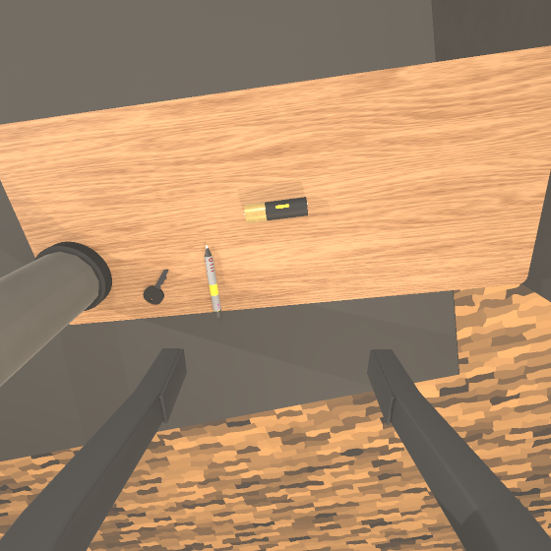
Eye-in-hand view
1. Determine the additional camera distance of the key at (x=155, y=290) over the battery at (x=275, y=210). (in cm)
6.5 centimetres
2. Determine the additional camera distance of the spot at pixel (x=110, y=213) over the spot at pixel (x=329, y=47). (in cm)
7.2 centimetres
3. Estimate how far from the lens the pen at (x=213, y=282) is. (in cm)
40.2 centimetres
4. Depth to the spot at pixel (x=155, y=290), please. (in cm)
41.6 centimetres
